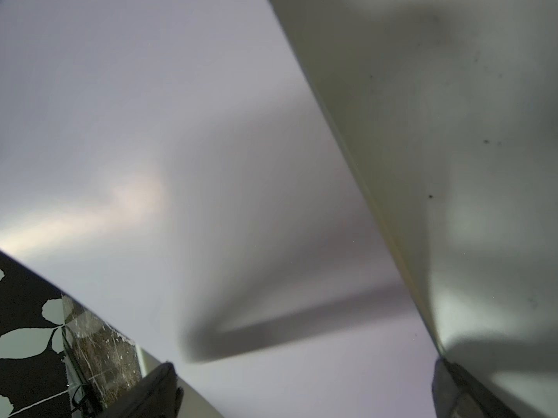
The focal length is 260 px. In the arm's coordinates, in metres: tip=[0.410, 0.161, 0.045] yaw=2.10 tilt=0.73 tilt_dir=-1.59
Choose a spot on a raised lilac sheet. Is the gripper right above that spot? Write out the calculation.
Raised lilac sheet: at (138, 125)
Going straight down, the gripper lands at: (325, 355)
Offset right in the image ≈ -0.020 m
Offset up in the image ≈ 0.077 m
Image right, in the arm's axes = (cos(yaw), sin(yaw)) = (cos(2.10), sin(2.10)) = (-0.505, 0.863)
Image up, in the arm's axes = (-sin(yaw), cos(yaw)) = (-0.863, -0.505)
Move = offset right · image right + offset up · image up = -0.020 · (-0.505, 0.863) + 0.077 · (-0.863, -0.505) = (-0.056, -0.056) m
Goal = tip + move = (0.410, 0.161) + (-0.056, -0.056) = (0.354, 0.105) m
Length of the move = √((-0.056)² + (-0.056)²) = 0.079 m
Lined up (within 0.02 m)? 0.079 ≥ 0.02, so no
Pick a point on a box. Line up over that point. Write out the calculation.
Box: at (541, 146)
Going straight down, the gripper lands at: (325, 355)
Offset right in the image ≈ 0.060 m
Offset up in the image ≈ 0.074 m
Image right, in the arm's axes = (cos(yaw), sin(yaw)) = (cos(2.10), sin(2.10)) = (-0.505, 0.863)
Image up, in the arm's axes = (-sin(yaw), cos(yaw)) = (-0.863, -0.505)
Move = offset right · image right + offset up · image up = 0.060 · (-0.505, 0.863) + 0.074 · (-0.863, -0.505) = (-0.094, 0.014) m
Goal = tip + move = (0.410, 0.161) + (-0.094, 0.014) = (0.316, 0.175) m
Length of the move = √((-0.094)² + 0.014²) = 0.095 m
Already lined up (within 0.02 m)? 0.095 ≥ 0.02, so no
